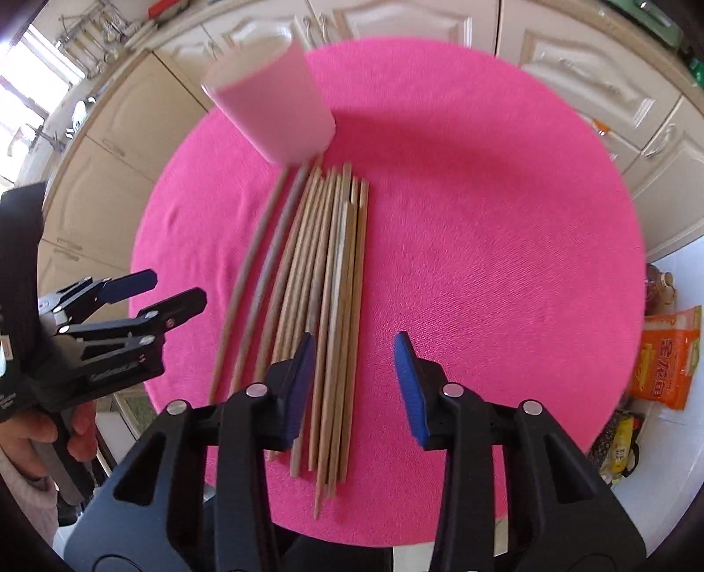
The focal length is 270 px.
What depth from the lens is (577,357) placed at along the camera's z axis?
13.8 centimetres

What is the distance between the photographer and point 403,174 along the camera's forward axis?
0.204 meters

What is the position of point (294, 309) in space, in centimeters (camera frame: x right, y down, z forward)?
(-4.3, 2.9, 19.4)

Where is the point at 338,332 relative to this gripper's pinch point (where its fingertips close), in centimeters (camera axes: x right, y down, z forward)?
(-1.1, 0.5, 4.9)

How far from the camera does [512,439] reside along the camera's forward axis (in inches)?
2.46

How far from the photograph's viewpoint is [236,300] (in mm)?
207

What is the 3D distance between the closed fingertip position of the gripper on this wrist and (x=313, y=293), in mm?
74

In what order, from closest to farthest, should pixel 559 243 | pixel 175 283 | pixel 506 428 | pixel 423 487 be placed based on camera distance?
pixel 506 428 → pixel 423 487 → pixel 559 243 → pixel 175 283

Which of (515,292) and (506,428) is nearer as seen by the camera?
(506,428)

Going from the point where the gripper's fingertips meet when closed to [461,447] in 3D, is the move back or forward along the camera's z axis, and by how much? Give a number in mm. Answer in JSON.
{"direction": "back", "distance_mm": 74}

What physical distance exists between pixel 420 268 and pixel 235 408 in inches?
5.79

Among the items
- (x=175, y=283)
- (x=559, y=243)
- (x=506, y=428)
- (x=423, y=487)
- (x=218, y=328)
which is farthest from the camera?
(x=175, y=283)

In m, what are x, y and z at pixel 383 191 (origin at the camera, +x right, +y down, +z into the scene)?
(0.023, -0.061, 0.204)

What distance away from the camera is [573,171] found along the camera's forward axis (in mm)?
170

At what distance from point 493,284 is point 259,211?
0.198 meters

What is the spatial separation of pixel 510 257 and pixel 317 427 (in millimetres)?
181

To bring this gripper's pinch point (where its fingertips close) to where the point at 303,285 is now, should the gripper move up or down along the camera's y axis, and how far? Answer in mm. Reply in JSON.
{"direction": "up", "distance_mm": 26}

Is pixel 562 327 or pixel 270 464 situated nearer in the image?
pixel 562 327

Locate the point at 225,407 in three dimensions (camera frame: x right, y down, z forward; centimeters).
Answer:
(-3.9, 4.1, 6.8)

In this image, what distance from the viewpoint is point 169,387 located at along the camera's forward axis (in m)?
0.207

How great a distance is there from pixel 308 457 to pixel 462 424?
0.502 ft

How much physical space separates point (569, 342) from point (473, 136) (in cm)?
18.4

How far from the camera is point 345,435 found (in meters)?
0.161

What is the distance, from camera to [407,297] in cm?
18.0

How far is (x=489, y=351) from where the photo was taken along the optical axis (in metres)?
0.158

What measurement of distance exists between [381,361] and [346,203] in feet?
0.382

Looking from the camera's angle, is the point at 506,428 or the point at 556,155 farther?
the point at 556,155
